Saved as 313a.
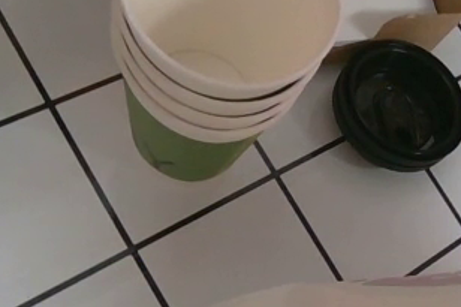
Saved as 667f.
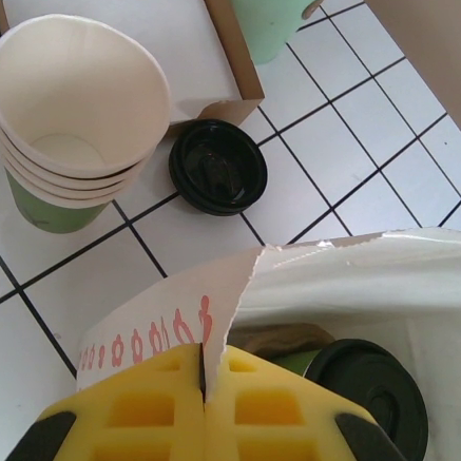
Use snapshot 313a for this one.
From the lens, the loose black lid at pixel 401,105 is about 40 cm away.
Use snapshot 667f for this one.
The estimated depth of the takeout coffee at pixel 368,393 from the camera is 24 cm.
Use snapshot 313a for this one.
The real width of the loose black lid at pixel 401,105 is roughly 9 cm.
